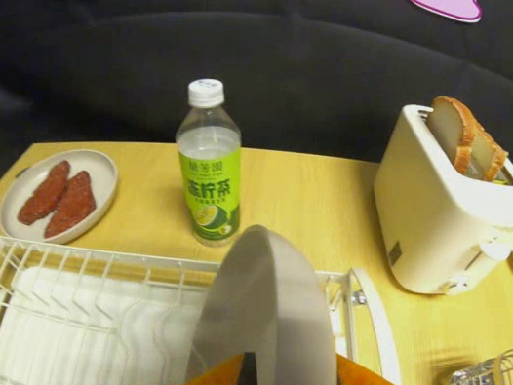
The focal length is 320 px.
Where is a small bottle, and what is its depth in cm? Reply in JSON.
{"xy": [208, 135], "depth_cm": 26.5}
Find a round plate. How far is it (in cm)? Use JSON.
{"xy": [86, 160], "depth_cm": 41.3}
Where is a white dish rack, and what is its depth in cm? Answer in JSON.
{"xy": [69, 347], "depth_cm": 24.5}
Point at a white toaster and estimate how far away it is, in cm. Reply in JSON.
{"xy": [454, 218], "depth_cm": 26.0}
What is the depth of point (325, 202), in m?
0.44
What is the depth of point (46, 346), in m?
0.24
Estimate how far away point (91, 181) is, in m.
0.39
